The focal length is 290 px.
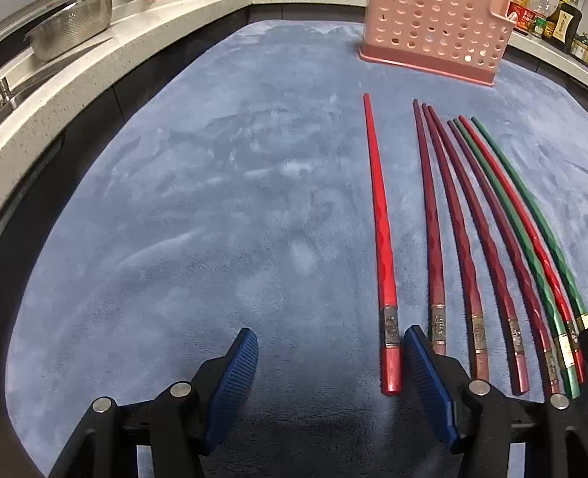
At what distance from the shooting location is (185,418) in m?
0.065

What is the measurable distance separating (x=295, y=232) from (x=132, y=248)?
0.099 metres

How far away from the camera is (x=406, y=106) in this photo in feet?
0.770

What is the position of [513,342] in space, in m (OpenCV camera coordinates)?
(0.107, 0.050, 0.107)

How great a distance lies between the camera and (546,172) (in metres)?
0.186

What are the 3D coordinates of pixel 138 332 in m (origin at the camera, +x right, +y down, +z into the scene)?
(-0.080, 0.045, 0.127)

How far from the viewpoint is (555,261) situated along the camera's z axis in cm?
13.4

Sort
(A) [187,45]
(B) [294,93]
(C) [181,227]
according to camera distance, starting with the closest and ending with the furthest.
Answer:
1. (C) [181,227]
2. (B) [294,93]
3. (A) [187,45]

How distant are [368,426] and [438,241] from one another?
0.103m

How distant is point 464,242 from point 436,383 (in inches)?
3.88

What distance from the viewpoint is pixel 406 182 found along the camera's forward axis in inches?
6.92

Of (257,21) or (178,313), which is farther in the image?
(257,21)

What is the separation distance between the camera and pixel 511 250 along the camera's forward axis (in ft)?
0.458

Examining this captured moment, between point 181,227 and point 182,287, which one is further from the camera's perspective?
point 181,227

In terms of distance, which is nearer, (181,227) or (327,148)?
(181,227)

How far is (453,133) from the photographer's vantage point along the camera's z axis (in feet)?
0.691

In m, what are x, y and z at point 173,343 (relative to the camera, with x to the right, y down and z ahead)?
(-0.058, 0.048, 0.124)

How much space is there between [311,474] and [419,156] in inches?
8.03

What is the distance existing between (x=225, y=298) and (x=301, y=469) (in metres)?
0.085

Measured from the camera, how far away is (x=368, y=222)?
15.8 cm

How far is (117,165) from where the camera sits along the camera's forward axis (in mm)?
207

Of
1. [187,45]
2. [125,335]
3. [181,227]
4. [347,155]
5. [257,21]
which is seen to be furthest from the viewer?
[257,21]

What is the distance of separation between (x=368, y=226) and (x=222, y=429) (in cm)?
12.3
